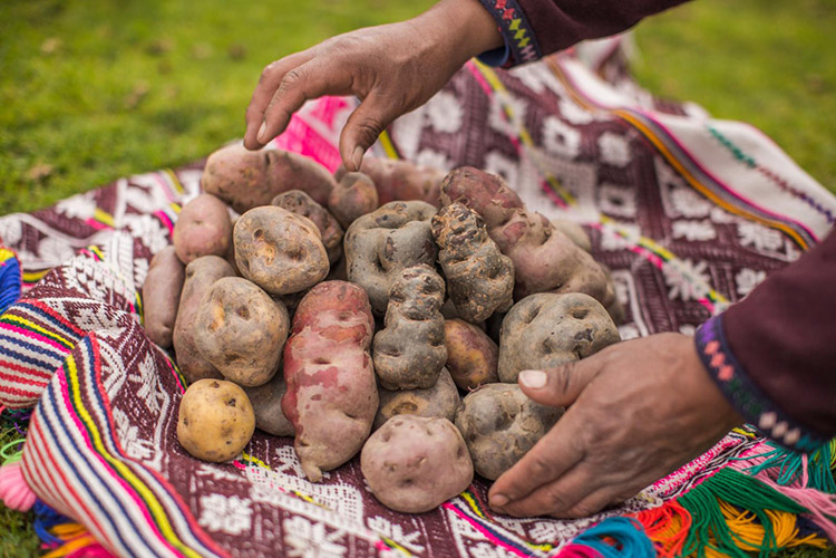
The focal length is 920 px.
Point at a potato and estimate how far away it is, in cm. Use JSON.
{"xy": [329, 375], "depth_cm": 70.2}
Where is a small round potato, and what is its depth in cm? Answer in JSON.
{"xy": [416, 463], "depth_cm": 67.1}
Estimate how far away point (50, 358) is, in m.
0.727
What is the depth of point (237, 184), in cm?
84.9
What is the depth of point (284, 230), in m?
0.735
